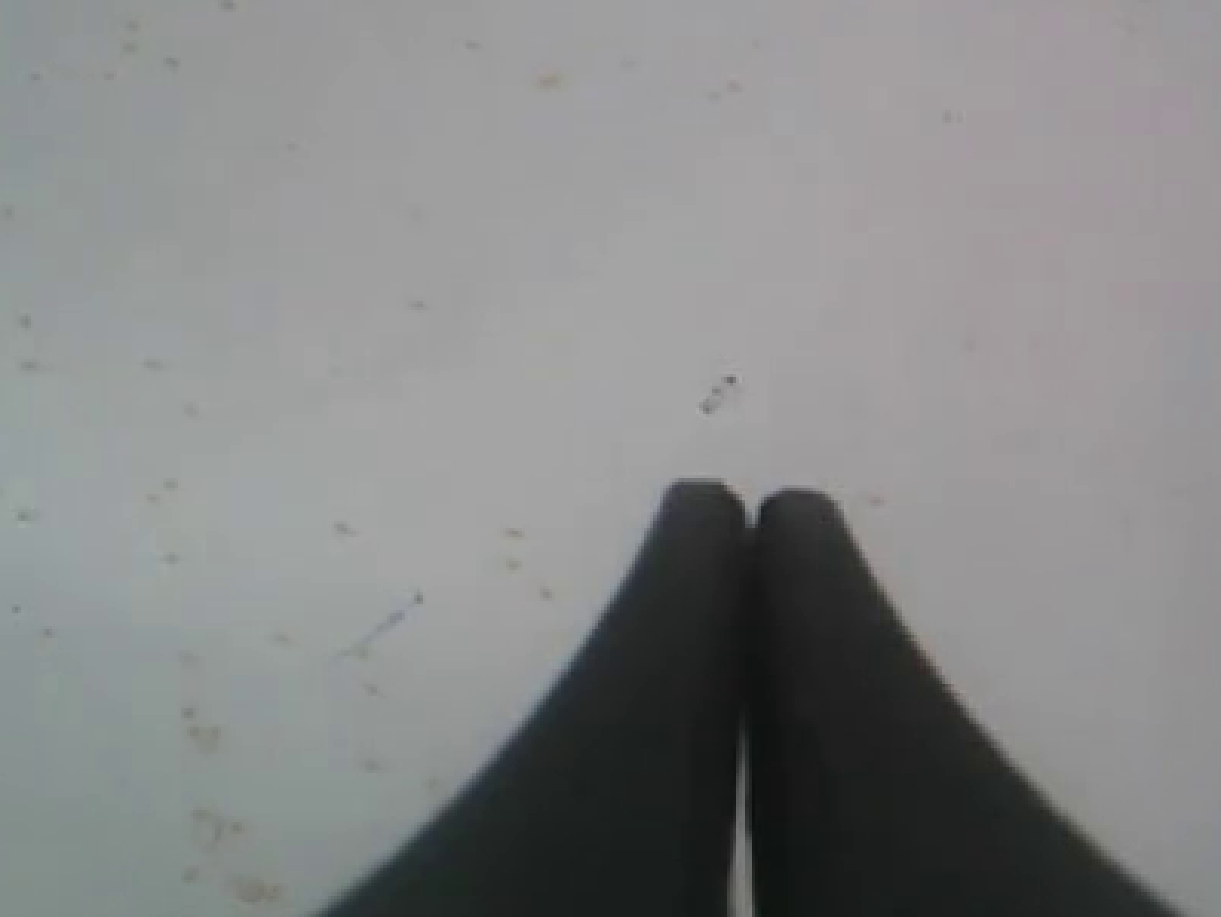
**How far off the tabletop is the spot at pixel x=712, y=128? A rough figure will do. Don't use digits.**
Zero millimetres.

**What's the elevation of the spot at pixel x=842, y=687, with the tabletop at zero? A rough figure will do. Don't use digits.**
One hundred sixty-four millimetres.

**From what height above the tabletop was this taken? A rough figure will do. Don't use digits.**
Two hundred fifty-four millimetres.

